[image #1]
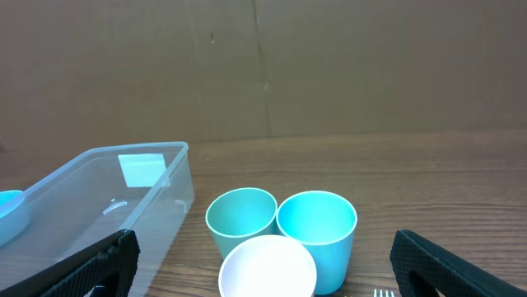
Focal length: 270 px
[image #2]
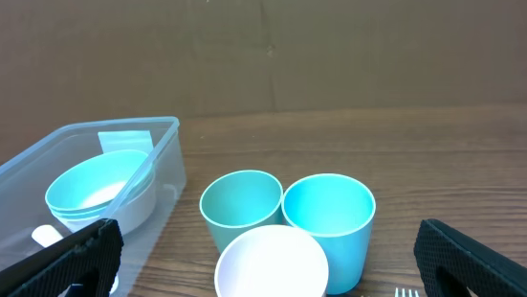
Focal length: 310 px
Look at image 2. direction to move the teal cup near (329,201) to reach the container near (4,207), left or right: left
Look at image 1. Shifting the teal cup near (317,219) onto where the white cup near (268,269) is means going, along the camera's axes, 5.7 centimeters to the left, 2.2 centimeters down and 7.4 centimeters back.
